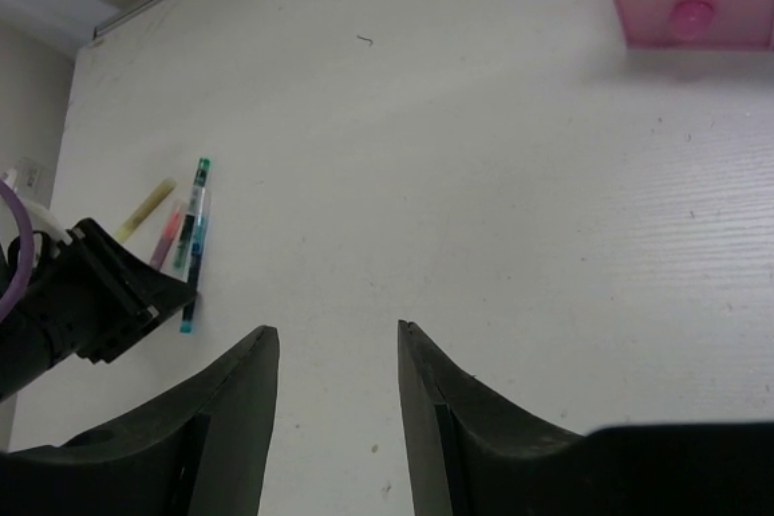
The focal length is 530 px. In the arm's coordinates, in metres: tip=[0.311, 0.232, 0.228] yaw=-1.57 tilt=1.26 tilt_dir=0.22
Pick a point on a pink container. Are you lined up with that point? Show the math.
Pink container: at (718, 2)
Going straight down, the gripper lands at: (547, 386)
Offset right in the picture ≈ 0.120 m
Offset up in the picture ≈ 0.173 m
Picture right, in the arm's axes = (cos(yaw), sin(yaw)) = (cos(-1.57), sin(-1.57)) = (0.001, -1.000)
Picture up, in the arm's axes = (-sin(yaw), cos(yaw)) = (1.000, 0.001)
Move = offset right × picture right + offset up × picture up = 0.120 × (0.001, -1.000) + 0.173 × (1.000, 0.001) = (0.173, -0.120) m
Goal = tip + move = (0.311, 0.232) + (0.173, -0.120) = (0.484, 0.112) m
Distance to move = √(0.173² + (-0.120)²) = 0.211 m
Lined up (within 0.02 m)? 0.211 ≥ 0.02, so no
